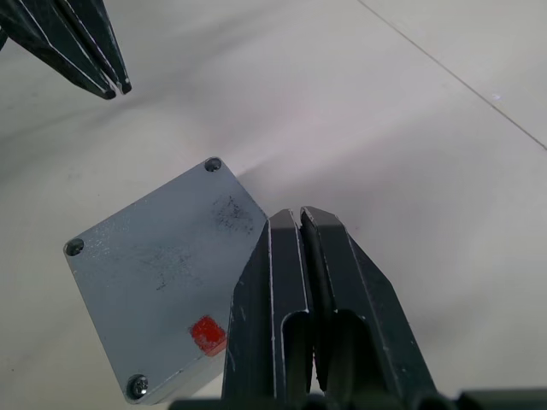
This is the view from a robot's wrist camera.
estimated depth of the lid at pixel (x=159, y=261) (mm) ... 125
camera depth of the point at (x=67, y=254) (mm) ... 124
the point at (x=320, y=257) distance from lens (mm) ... 69
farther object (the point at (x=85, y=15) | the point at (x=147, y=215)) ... point at (x=147, y=215)
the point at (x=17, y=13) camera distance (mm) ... 110
